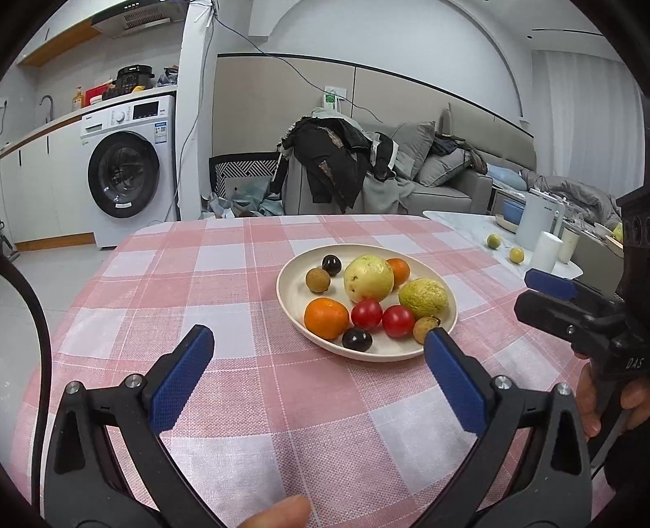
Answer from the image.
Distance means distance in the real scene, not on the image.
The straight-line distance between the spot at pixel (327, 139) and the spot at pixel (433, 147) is eighty-three centimetres.
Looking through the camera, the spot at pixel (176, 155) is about one hundred five centimetres away.
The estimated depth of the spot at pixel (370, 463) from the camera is thirteen centimetres.
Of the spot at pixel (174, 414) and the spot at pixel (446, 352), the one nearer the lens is the spot at pixel (174, 414).
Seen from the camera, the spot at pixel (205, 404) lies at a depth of fifteen centimetres.
